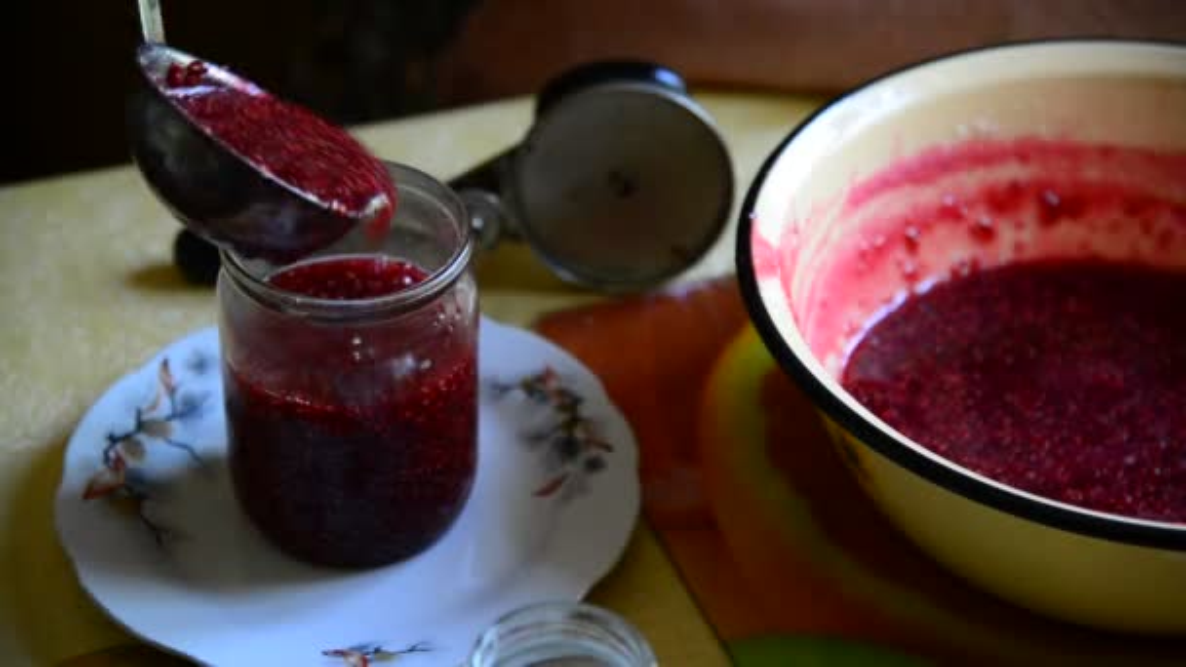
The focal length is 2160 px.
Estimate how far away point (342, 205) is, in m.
0.64
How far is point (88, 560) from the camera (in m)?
0.68
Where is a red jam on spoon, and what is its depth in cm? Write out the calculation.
Position in the image: (285, 143)
Opposite edges: (166, 73), (395, 205)
Apparent size = sqrt((395 - 166)^2 + (205 - 73)^2) = 264 px
Actual size: about 7.9 cm
Depth = focal length * actual size / apparent size = 2160 * 7.9 / 264 = 64.6 cm
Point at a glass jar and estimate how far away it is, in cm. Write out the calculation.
Position in the image: (355, 383)
Opposite edges: (324, 562), (398, 168)
Apparent size = sqrt((398 - 324)^2 + (562 - 168)^2) = 401 px
Actual size: about 12.5 cm
Depth = focal length * actual size / apparent size = 2160 * 12.5 / 401 = 67.3 cm
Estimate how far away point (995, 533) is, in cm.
62.1
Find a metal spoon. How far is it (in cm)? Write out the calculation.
Position in the image: (221, 174)
Opposite edges: (133, 96), (309, 252)
Apparent size = sqrt((309 - 133)^2 + (252 - 96)^2) = 235 px
Actual size: about 6.8 cm
Depth = focal length * actual size / apparent size = 2160 * 6.8 / 235 = 62.5 cm
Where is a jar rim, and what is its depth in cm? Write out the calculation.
Position in the image: (367, 303)
Opposite edges: (256, 299), (469, 229)
Apparent size = sqrt((469 - 256)^2 + (299 - 229)^2) = 224 px
Actual size: about 6.7 cm
Depth = focal length * actual size / apparent size = 2160 * 6.7 / 224 = 64.6 cm
